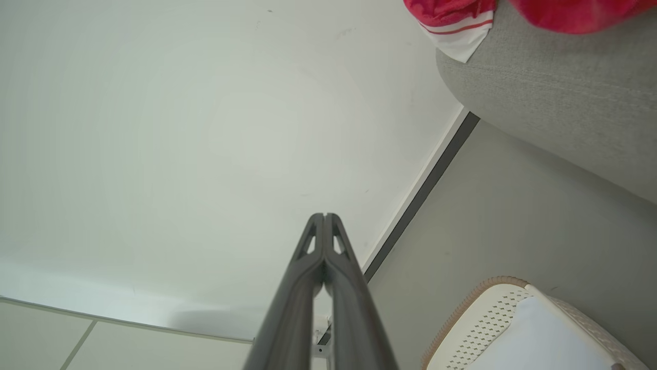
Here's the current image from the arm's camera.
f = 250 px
Question: Looking at this photo, what's the depth of the spot at (138,145)?
A. 32.7 cm B. 64.7 cm C. 16.5 cm D. 8.3 cm
Answer: B

Question: If I'm looking through this camera, how far away is the spot at (489,295)?
A. 167.4 cm B. 40.8 cm C. 82.6 cm D. 20.1 cm
Answer: B

Question: The spot at (342,173) or the spot at (584,258), farther from camera?
A. the spot at (342,173) B. the spot at (584,258)
Answer: A

Question: how about the spot at (382,90), is it farther than 30 cm from the camera
A. No B. Yes
Answer: B

Question: Estimate the real-world distance between the spot at (138,145) and the spot at (489,295).
A. 85.3 cm B. 132.8 cm C. 206.9 cm D. 322.1 cm
Answer: A

